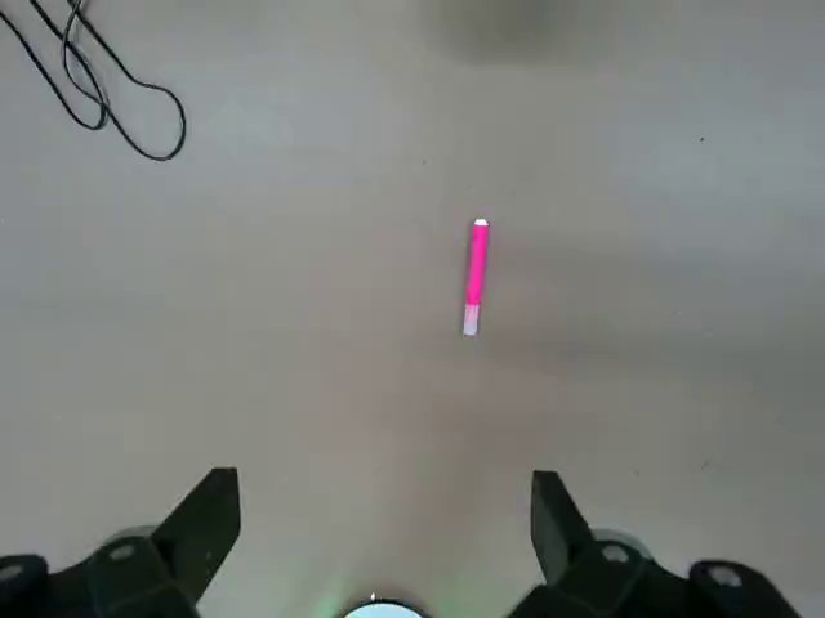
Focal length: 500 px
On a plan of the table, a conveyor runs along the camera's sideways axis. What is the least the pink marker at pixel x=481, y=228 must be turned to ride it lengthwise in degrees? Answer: 86
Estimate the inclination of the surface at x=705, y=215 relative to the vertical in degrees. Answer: 90
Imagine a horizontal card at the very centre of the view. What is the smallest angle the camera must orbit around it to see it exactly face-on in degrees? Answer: 14
